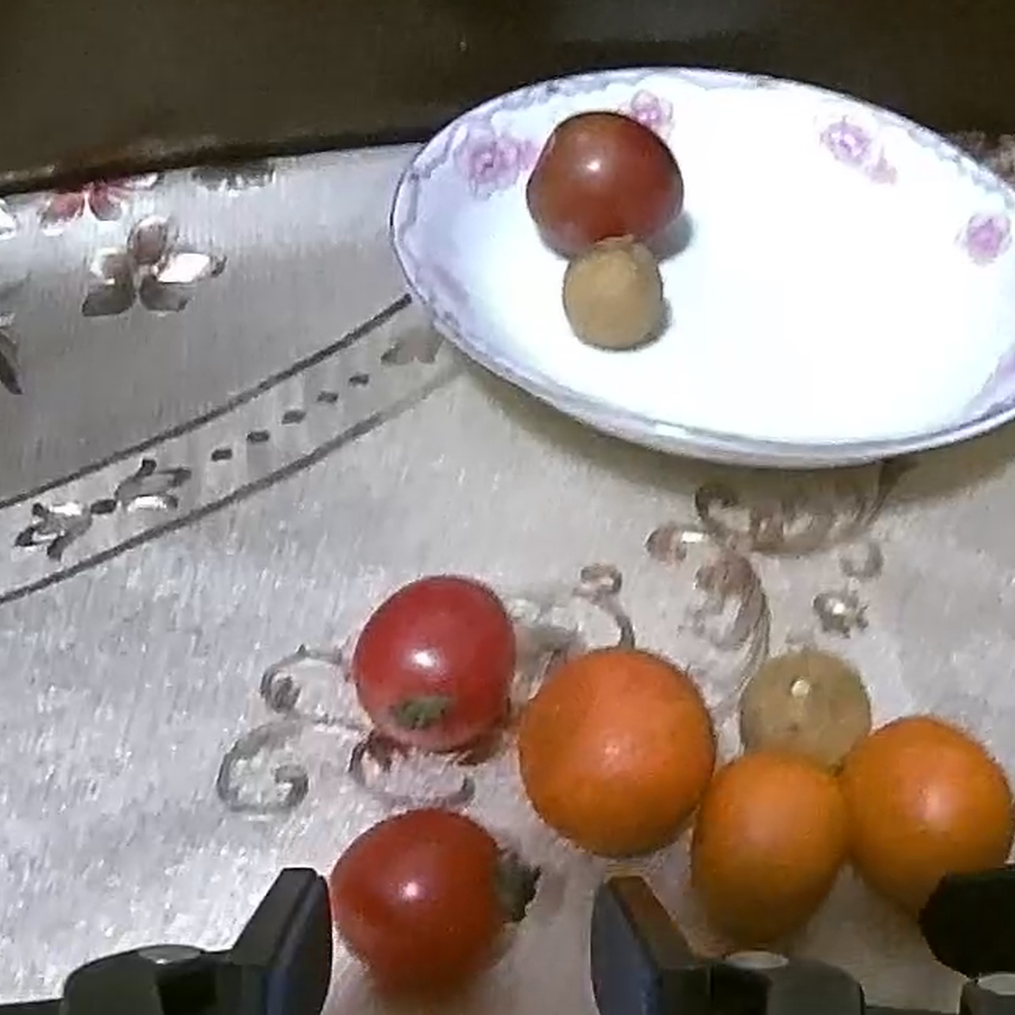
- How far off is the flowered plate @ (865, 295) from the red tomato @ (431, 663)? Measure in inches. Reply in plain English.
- Taking depth into account, the red tomato @ (431, 663) and the flowered plate @ (865, 295) are 7.2 in apart.
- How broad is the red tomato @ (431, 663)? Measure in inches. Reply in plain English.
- The red tomato @ (431, 663) has a width of 1.1 in.
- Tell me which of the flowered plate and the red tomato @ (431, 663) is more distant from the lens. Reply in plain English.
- In this photo, of the flowered plate and the red tomato @ (431, 663), the more distant one is the flowered plate.
